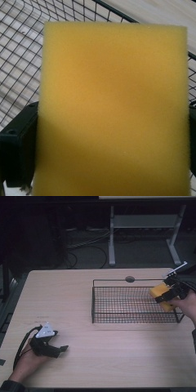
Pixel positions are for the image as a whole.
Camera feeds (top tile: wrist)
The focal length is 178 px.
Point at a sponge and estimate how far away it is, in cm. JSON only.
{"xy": [114, 110], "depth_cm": 7.4}
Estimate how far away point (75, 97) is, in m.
0.07
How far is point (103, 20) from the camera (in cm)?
22.6
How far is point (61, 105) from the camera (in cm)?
7.4
